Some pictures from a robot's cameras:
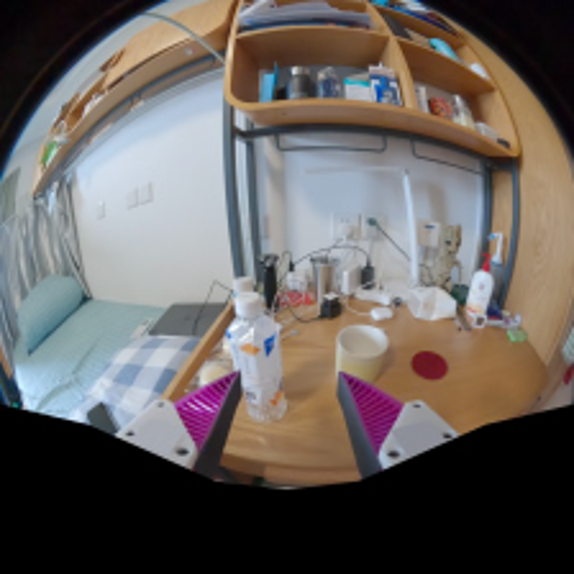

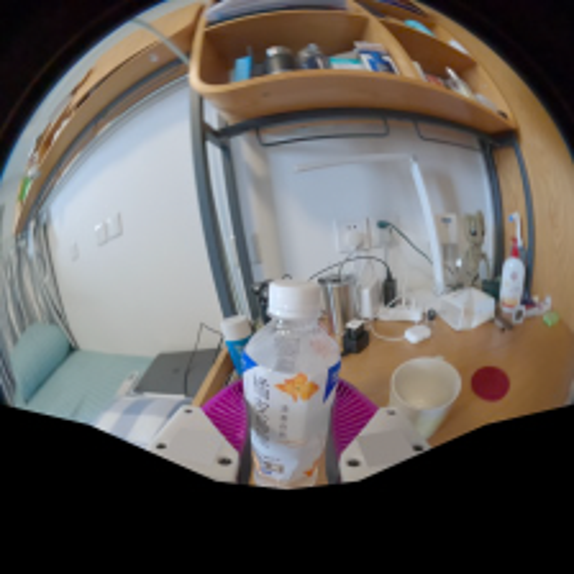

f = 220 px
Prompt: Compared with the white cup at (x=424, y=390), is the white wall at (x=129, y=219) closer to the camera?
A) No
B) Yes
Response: A

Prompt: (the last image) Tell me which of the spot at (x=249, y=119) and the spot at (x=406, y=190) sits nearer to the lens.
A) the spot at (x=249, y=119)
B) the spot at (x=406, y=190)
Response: A

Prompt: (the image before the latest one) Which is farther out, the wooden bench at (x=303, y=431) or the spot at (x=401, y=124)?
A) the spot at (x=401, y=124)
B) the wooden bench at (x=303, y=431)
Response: A

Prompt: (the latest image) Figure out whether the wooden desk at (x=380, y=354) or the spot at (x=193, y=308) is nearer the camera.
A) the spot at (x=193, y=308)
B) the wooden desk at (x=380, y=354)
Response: B

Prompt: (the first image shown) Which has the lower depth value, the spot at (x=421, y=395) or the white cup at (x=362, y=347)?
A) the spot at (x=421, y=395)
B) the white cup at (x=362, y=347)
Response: A

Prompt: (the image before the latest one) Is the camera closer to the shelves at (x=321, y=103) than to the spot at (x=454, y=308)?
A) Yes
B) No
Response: A

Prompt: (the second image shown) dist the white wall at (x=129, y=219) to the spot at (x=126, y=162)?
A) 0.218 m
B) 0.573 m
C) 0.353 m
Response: A

